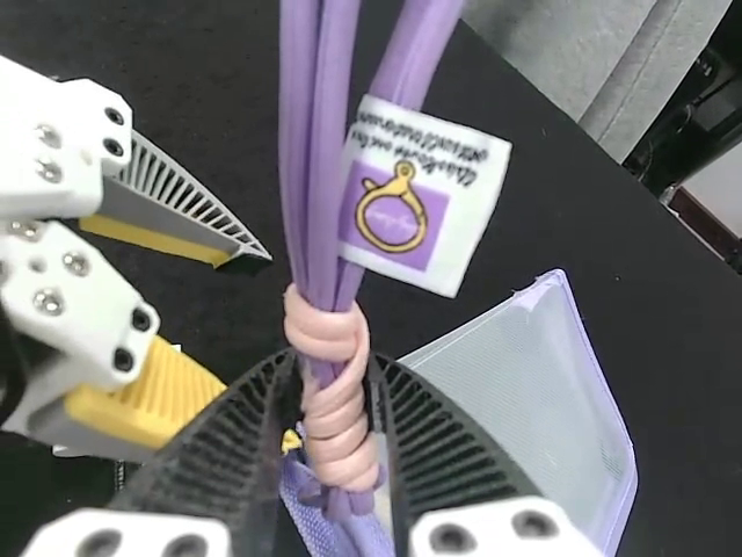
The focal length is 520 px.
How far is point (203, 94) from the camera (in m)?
0.320
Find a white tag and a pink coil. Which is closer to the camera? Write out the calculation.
White tag: at (417, 187), depth ≈ 9.5 cm
Pink coil: at (337, 435), depth ≈ 12.0 cm
Compare the depths: 9.5 < 12.0
Closer: white tag
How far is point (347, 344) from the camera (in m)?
0.110
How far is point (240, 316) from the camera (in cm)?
26.6
